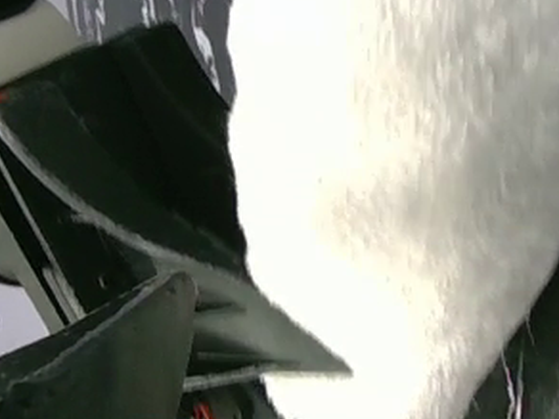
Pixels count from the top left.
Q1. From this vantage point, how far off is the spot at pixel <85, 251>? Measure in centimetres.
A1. 23.8 centimetres

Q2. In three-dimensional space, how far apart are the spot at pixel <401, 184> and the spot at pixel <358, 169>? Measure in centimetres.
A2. 1.0 centimetres

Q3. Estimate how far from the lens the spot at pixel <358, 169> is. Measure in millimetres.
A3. 160 millimetres

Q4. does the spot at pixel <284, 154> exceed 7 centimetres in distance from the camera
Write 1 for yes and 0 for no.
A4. 1

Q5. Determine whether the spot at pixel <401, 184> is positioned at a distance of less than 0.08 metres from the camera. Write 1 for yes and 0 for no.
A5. 0

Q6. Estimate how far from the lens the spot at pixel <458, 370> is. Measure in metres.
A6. 0.196 metres

